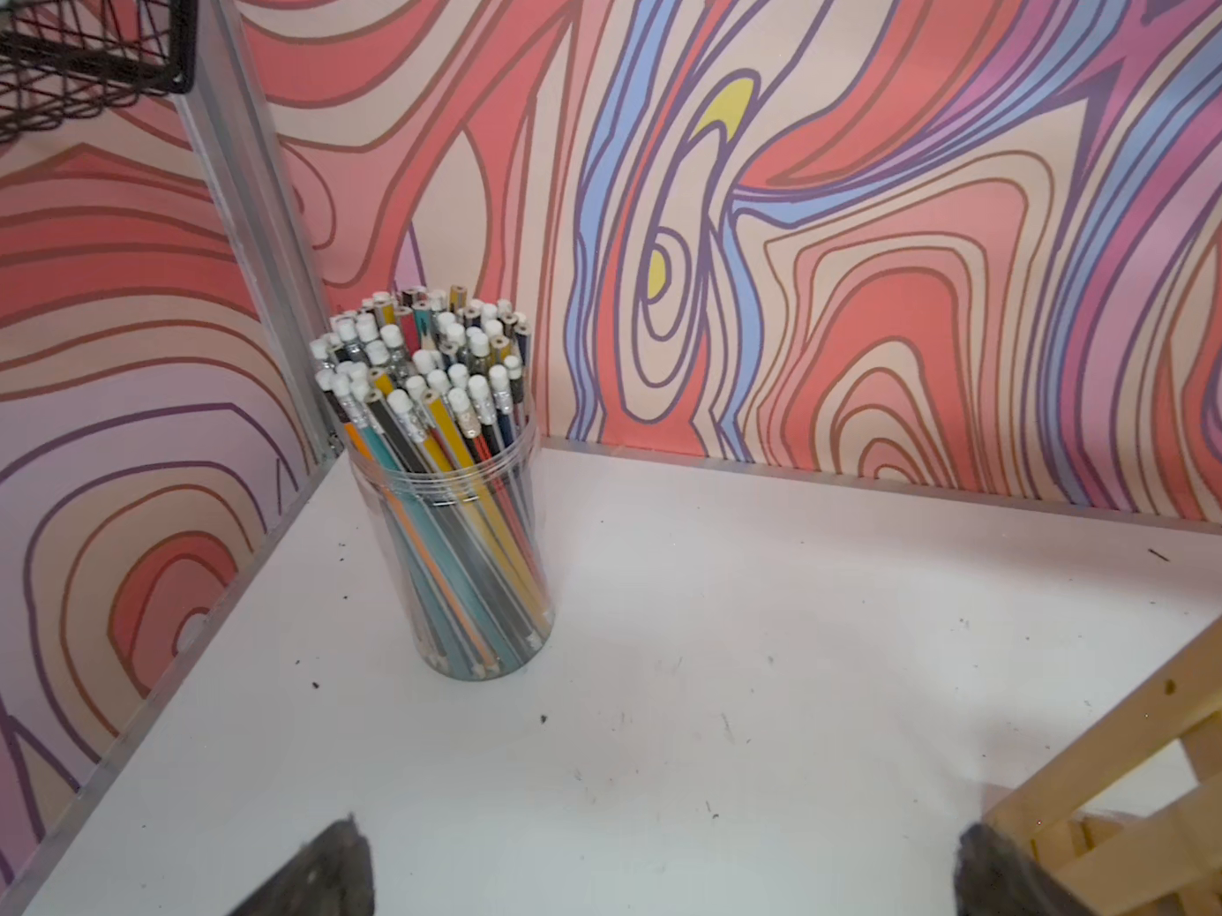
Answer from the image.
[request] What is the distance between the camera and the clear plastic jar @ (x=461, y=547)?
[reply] roughly 27.5 centimeters
